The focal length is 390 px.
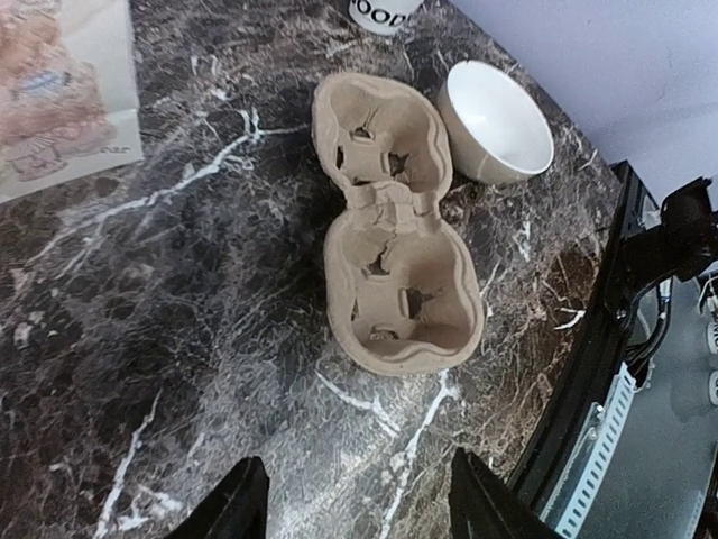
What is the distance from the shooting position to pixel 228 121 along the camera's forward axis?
265 mm

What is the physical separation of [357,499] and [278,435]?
2.69 inches

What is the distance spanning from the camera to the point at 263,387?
222 millimetres

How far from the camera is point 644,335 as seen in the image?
1.246 feet

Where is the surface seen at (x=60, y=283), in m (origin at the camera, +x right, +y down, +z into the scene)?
(-0.180, 0.008, 0.193)

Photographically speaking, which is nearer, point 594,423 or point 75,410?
point 75,410

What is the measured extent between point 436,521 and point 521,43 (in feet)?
2.057

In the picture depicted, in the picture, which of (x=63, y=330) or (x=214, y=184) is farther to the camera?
(x=214, y=184)

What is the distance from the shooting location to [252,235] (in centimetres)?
24.8

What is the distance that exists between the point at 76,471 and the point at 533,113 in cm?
45.0

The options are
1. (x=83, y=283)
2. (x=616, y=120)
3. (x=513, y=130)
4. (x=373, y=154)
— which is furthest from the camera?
(x=616, y=120)

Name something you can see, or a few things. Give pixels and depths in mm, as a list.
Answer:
- cup carrier (393, 225): 240 mm

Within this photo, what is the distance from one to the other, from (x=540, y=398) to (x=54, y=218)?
0.399 metres

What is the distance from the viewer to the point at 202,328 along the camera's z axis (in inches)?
8.65

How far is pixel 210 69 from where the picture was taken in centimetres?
27.4

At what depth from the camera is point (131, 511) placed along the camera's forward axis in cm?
17.0

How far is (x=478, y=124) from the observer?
0.332 metres

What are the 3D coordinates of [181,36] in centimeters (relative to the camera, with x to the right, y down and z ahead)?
(-14.8, -20.5, 27.3)
